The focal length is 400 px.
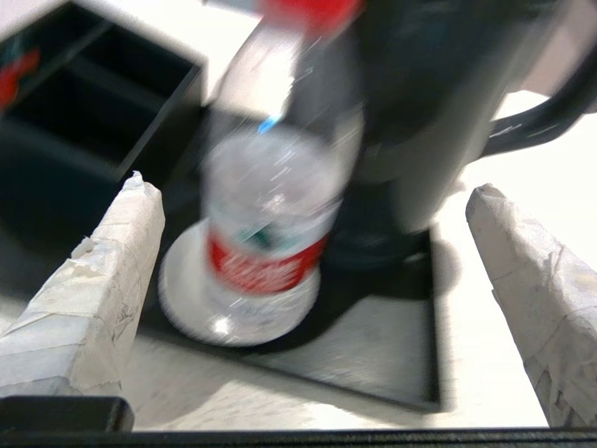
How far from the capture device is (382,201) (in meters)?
0.24

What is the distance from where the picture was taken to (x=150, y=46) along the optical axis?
0.33 meters

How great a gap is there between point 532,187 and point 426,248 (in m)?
0.18

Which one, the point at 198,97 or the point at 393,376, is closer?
the point at 393,376

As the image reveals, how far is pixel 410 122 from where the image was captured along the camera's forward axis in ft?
0.66

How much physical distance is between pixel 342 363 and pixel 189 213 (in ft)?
0.52

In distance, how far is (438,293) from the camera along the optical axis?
316 millimetres

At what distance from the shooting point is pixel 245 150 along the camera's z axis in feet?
0.52

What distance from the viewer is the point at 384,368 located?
0.866ft

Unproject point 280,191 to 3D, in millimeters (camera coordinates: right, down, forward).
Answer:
(-8, -13, 165)

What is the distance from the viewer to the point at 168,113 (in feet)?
0.98

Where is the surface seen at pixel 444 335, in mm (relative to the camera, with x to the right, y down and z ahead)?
(106, 80, 292)

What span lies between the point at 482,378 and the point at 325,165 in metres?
0.20

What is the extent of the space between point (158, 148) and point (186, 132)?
5.8 centimetres

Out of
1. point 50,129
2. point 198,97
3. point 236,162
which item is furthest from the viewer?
point 198,97

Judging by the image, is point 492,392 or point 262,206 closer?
point 262,206

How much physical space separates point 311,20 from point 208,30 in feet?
1.55

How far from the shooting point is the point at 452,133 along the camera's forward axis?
0.685 feet

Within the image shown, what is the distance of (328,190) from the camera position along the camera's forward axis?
0.573ft

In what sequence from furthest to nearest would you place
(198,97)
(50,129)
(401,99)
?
(198,97)
(50,129)
(401,99)

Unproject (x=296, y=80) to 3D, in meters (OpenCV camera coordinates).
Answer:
(-0.001, -0.052, 0.145)
